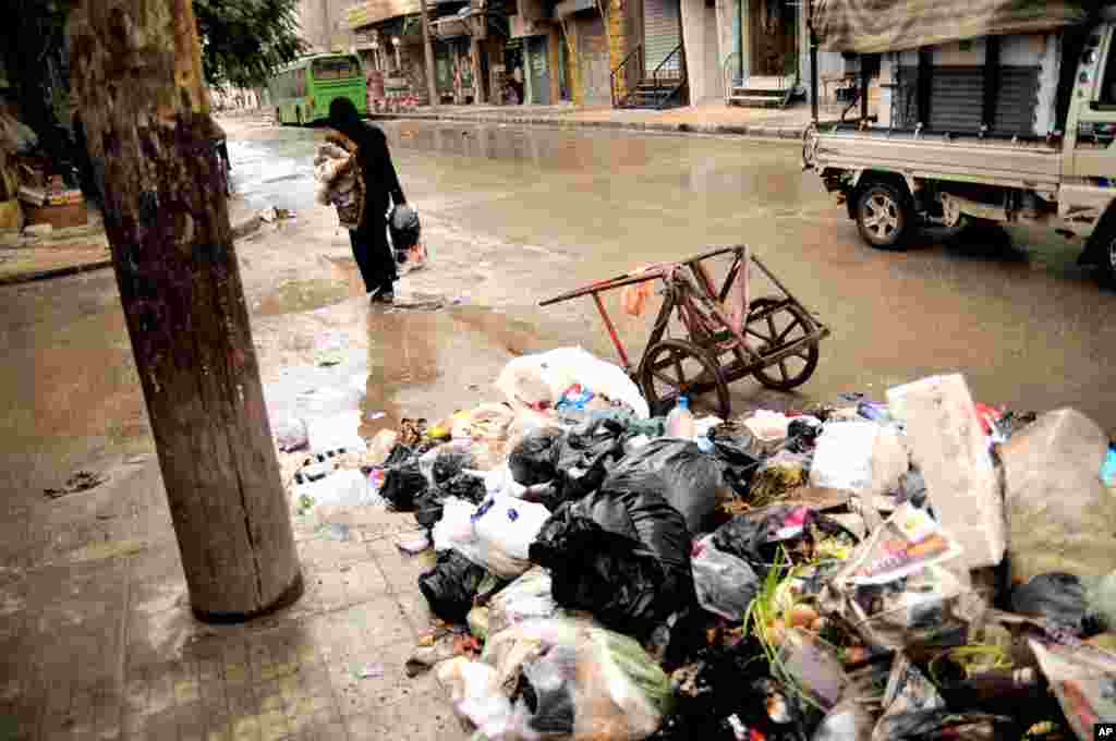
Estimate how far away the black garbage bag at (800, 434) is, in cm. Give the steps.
Edges: (803, 415), (803, 452)
Actual span: about 16.9 cm
Span in pixels = 452 - 415 = 37 px
Focal length: about 930 px
Depth = focal length * actual span / span in pixels = 930 * 16.9 / 37 = 424.8 cm
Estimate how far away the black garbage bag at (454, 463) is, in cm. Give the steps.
Edges: (431, 477), (472, 455)
Actual span: about 23.1 cm
Span in pixels = sqrt((472 - 431)^2 + (477 - 455)^2) = 47 px
Depth = focal length * actual span / span in pixels = 930 * 23.1 / 47 = 457.1 cm
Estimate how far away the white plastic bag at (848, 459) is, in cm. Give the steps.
Edges: (844, 420), (844, 489)
Actual span: about 27.9 cm
Span in pixels = 489 - 420 = 69 px
Depth = focal length * actual span / span in pixels = 930 * 27.9 / 69 = 376.0 cm
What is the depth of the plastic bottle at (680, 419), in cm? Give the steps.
Edges: (681, 396), (681, 438)
Actual span: about 20.3 cm
Span in pixels = 438 - 396 = 42 px
Depth = focal length * actual span / span in pixels = 930 * 20.3 / 42 = 449.5 cm
